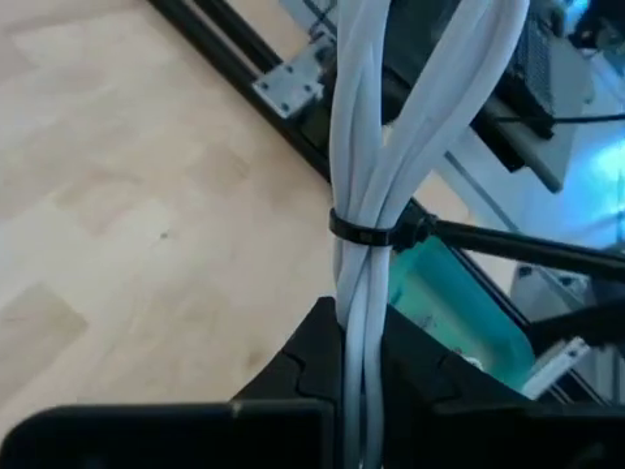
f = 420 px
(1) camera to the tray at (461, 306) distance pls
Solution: 492 millimeters
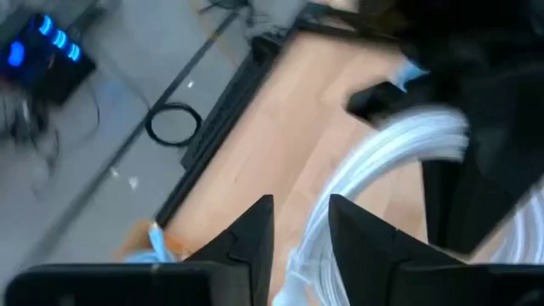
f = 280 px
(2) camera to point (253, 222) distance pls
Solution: 80 millimeters
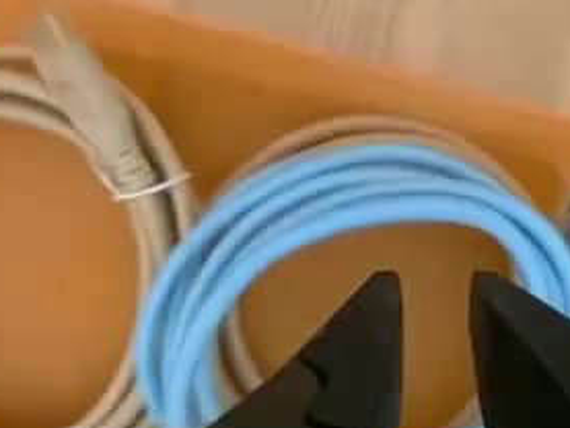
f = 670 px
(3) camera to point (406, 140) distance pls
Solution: 192 millimeters
